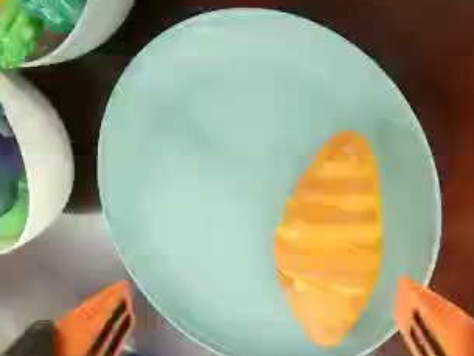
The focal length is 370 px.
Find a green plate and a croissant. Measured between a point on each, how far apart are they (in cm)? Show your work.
Green plate: at (179, 196), depth ≈ 28.9 cm
Croissant: at (334, 238), depth ≈ 21.1 cm
Offset in the image plane ≈ 11.0 cm
Depth offset = 28.9 - 21.1 = 7.8 cm
Total distance = √(offset in the image plane² + depth offset²) = √(11.0² + 7.8²) = 13.5 cm
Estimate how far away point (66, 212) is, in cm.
35.6
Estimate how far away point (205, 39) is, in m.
0.231
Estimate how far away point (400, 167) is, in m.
0.211
